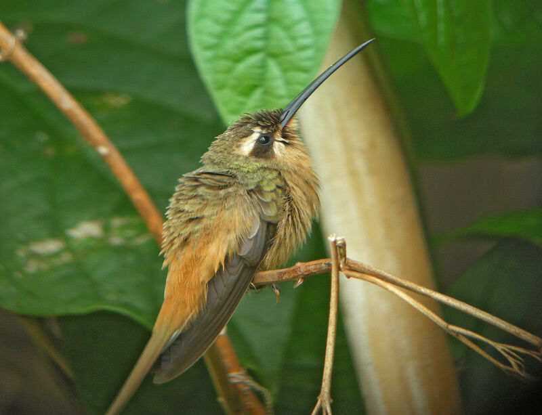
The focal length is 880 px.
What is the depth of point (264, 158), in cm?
21.5
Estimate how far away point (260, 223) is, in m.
0.20
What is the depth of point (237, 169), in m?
0.21
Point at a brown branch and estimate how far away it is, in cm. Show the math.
Position in the image: (331, 330)
Edges: (323, 413), (338, 237)
Size in pixels = √((338 − 323)² + (413 − 237)²) = 177 px
Real size ≈ 3.5 cm
Depth = focal length × real size / size in pixels = 880 × 3.5 / 177 = 17.4 cm
